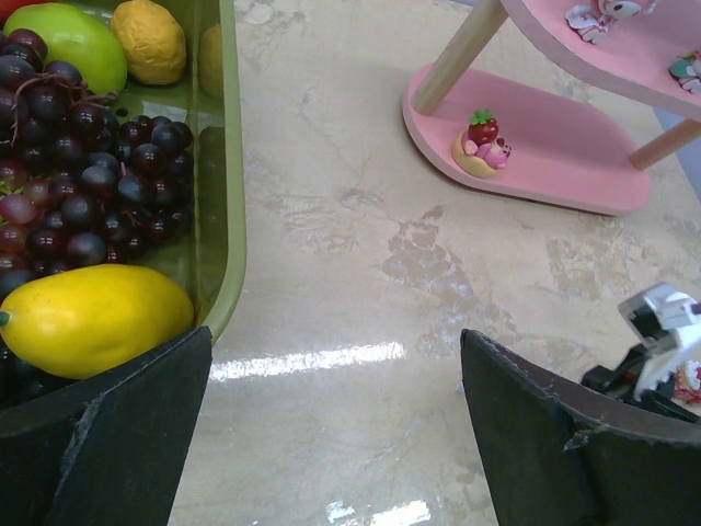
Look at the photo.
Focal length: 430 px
- The translucent olive bin seen at (219,186) is how far from the camera?
- About 22.6 centimeters.
- Pixel (451,145) is how far from the camera?
- About 47.8 centimeters.
- Pixel (252,107) is how far from the camera?
- About 43.5 centimeters.
- Pixel (535,258) is how far from the camera?
- About 50.4 centimeters.
- Pixel (14,258) is how far from the camera?
- About 25.0 centimeters.
- Pixel (20,34) is how far from the camera?
- About 26.3 centimeters.
